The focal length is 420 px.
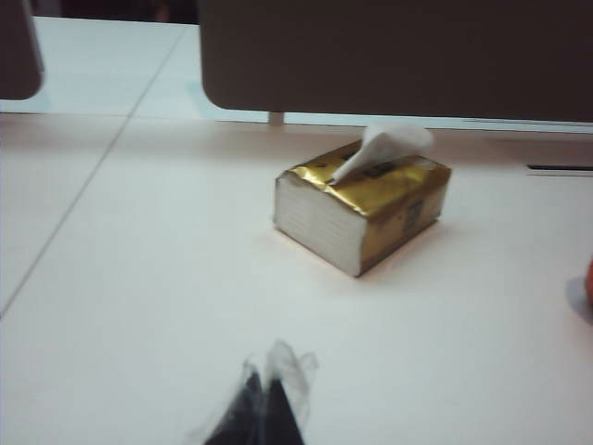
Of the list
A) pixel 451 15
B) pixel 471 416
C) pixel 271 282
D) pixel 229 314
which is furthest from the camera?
pixel 451 15

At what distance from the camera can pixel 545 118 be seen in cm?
63.7

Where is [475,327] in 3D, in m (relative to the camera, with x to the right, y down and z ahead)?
(0.128, 0.075, 0.301)

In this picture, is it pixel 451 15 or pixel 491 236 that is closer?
pixel 491 236

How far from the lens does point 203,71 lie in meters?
0.55

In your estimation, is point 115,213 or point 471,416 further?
point 115,213

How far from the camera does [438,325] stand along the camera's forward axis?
30.0 centimetres

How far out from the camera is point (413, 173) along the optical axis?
36.8 cm

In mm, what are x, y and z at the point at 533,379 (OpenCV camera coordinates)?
(150, 100, 266)

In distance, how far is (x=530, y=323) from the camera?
1.008ft

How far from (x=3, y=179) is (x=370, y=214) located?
366 mm

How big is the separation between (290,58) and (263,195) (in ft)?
0.71

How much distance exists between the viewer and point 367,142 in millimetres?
338

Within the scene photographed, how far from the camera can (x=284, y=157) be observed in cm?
51.8

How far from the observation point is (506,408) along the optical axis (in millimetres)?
248

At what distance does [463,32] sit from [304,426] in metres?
0.53

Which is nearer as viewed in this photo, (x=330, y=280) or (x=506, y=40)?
(x=330, y=280)

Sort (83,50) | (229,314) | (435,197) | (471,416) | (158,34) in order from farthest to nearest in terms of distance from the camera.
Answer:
(158,34) > (83,50) > (435,197) > (229,314) > (471,416)

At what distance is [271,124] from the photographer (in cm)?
60.3

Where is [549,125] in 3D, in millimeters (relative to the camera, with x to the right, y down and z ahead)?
(408, -155, 675)

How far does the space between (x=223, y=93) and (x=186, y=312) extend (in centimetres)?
35.8

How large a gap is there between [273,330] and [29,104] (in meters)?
0.53

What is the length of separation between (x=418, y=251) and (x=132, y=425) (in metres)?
0.26
